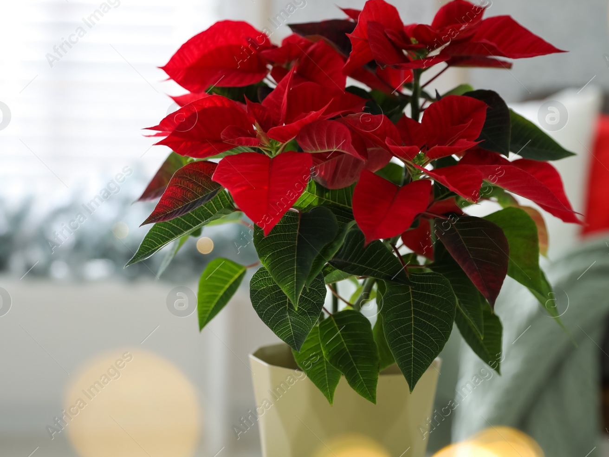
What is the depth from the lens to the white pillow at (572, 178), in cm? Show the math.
Edges: (513, 103), (554, 258)
Real span across the line of sight ≈ 34.3 cm
Span in the image = √((554 − 513)² + (258 − 103)²) = 160 px
Focal length ≈ 1790 px
Distance from the camera = focal length × real span / span in the image = 1790 × 34.3 / 160 = 383.7 cm
